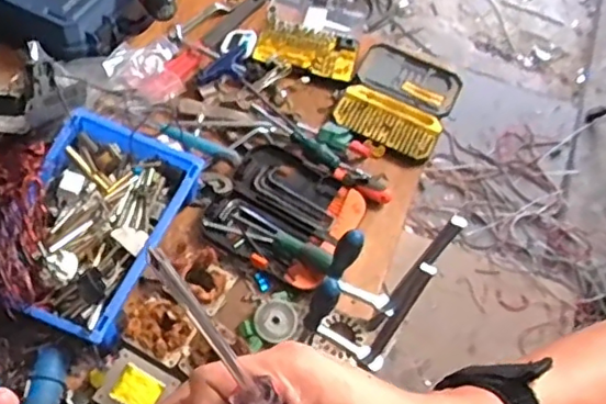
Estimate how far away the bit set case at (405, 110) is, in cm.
115.8
